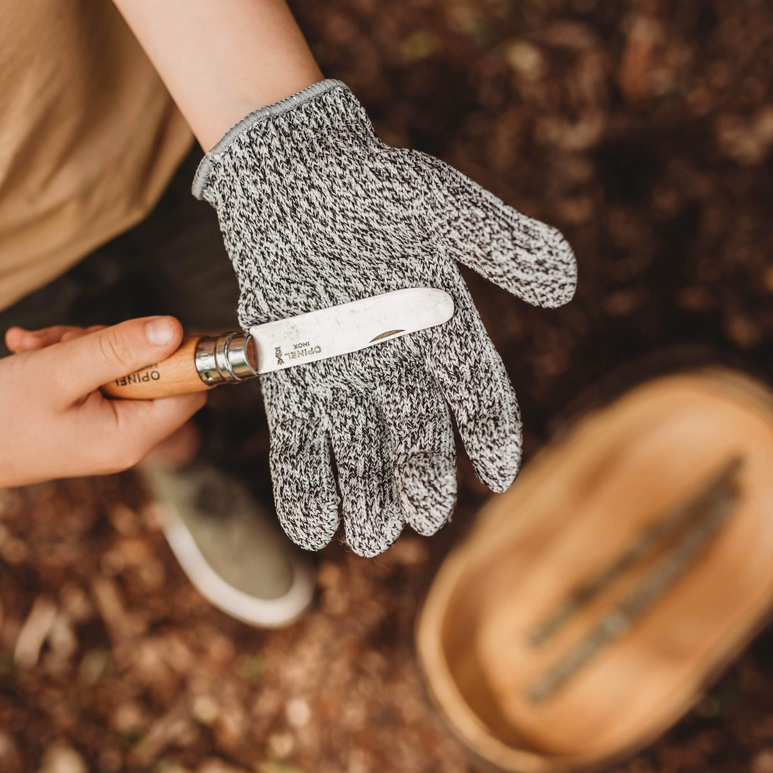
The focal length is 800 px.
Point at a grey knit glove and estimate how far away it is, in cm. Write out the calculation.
Location: (355, 250)
Edge pixels: (320, 84), (425, 532)
Span in pixels = sqrt((425 - 320)**2 + (532 - 84)**2) = 460 px
Real span ~ 18.2 cm
Distance from the camera = focal length * real span / span in pixels = 800 * 18.2 / 460 = 31.7 cm
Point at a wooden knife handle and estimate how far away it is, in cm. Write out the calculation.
Location: (162, 377)
Edge pixels: (103, 393), (195, 365)
Span in pixels = sqrt((195 - 103)**2 + (393 - 365)**2) = 96 px
Real span ~ 3.8 cm
Distance from the camera = focal length * real span / span in pixels = 800 * 3.8 / 96 = 31.7 cm
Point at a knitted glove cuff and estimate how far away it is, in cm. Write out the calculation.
Location: (272, 115)
Edge pixels: (193, 178), (346, 85)
Span in pixels = sqrt((346 - 193)**2 + (178 - 85)**2) = 179 px
Real span ~ 6.6 cm
Distance from the camera = focal length * real span / span in pixels = 800 * 6.6 / 179 = 29.5 cm
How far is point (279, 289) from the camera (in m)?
0.320
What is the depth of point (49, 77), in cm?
28.9
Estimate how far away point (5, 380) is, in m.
0.319
